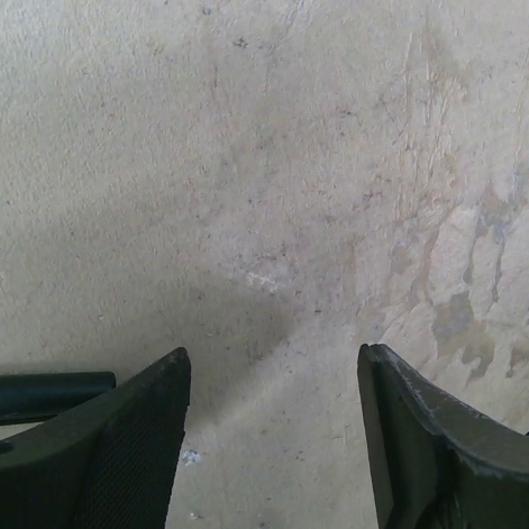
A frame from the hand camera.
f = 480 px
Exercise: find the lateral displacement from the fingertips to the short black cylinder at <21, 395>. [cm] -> Should be 6.8 centimetres to the left.
